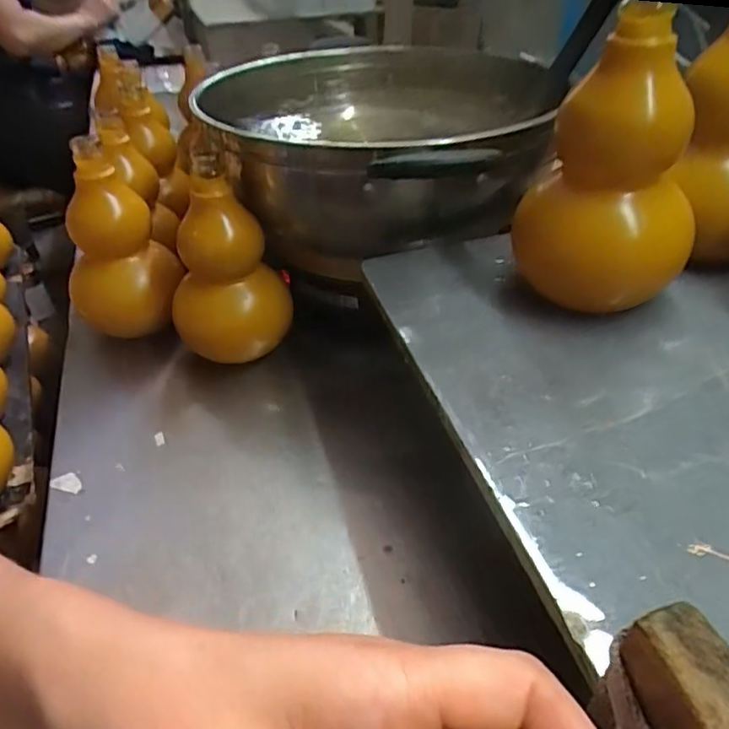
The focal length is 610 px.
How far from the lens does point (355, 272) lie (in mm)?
516

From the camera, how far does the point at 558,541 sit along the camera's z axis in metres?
0.26

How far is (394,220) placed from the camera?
459mm

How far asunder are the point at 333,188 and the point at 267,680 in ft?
1.15

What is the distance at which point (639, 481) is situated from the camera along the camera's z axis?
27.9 cm

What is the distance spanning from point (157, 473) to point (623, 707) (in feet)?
1.20

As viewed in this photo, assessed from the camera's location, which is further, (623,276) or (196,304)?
(196,304)

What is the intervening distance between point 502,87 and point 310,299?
250 mm

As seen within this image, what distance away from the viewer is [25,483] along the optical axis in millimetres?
579

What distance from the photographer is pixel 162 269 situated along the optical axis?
53.9cm

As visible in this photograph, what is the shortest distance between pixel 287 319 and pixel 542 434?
0.26 meters

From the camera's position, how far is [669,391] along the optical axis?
0.33 m

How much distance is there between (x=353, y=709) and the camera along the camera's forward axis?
0.471 feet

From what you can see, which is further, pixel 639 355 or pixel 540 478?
pixel 639 355

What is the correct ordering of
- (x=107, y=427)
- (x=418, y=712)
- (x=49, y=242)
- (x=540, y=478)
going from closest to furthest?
(x=418, y=712), (x=540, y=478), (x=107, y=427), (x=49, y=242)

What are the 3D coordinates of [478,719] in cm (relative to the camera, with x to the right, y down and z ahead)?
(2.9, 8.9, 15.2)

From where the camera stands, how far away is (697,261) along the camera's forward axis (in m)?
0.39

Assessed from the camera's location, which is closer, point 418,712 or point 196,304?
point 418,712

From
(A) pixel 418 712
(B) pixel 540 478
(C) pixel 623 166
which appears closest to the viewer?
(A) pixel 418 712

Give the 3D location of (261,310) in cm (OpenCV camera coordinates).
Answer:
(-8.5, -4.5, 50.1)

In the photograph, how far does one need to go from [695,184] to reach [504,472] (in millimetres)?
224

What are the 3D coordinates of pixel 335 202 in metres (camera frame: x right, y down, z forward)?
(-0.021, -0.120, 0.448)

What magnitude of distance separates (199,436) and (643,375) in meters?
0.33
